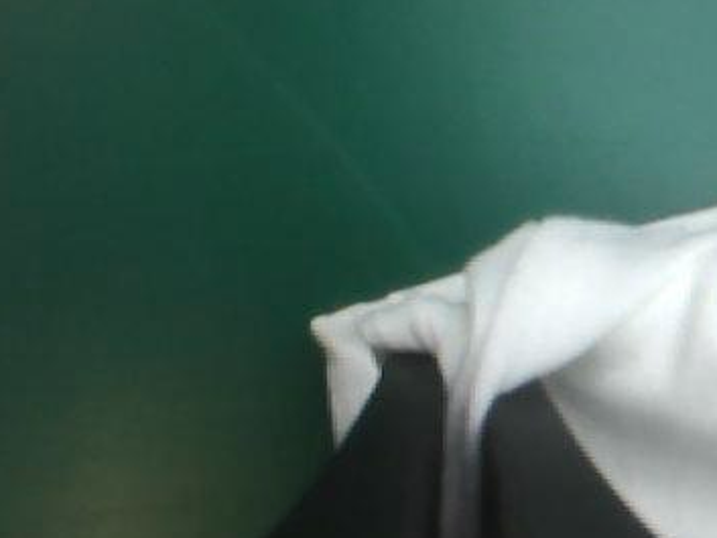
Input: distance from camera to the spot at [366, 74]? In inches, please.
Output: 7.1 inches
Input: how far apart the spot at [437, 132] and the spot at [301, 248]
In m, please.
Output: 0.032 metres
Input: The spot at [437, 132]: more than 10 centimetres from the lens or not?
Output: Yes
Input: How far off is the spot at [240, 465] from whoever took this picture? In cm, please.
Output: 18.5 centimetres
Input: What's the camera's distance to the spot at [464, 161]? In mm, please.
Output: 177 millimetres
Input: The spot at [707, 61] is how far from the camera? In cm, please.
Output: 16.9 centimetres
